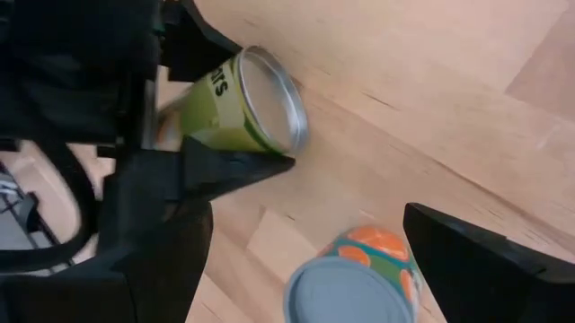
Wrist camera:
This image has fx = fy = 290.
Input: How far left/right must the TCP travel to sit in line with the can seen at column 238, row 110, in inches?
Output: Left 1.4 inches
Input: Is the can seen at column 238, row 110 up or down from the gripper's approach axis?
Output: Up
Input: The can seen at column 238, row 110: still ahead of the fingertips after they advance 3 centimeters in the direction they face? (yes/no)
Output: Yes
